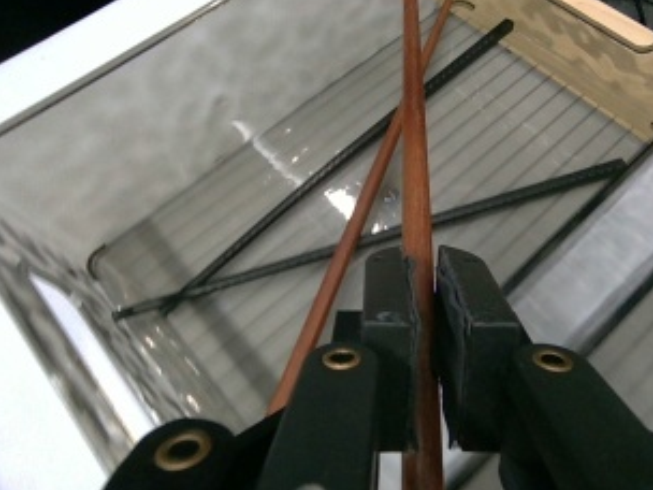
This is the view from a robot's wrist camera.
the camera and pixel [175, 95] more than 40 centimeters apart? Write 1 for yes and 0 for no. 0
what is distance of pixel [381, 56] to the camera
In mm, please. 261
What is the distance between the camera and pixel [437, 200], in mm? 218
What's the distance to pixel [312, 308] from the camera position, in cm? 19.9
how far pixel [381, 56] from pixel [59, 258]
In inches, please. 7.4
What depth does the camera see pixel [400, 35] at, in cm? 26.7
